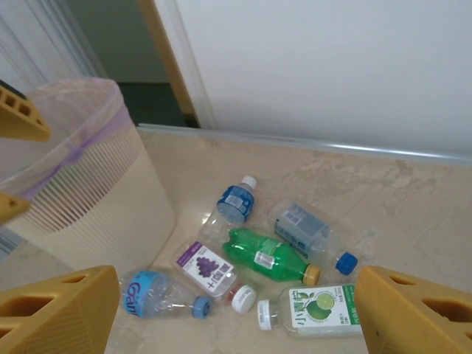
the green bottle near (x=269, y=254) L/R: Right
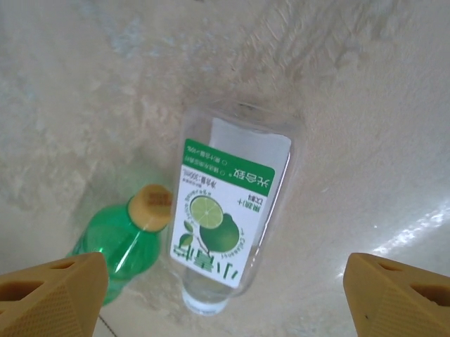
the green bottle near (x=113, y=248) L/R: Left
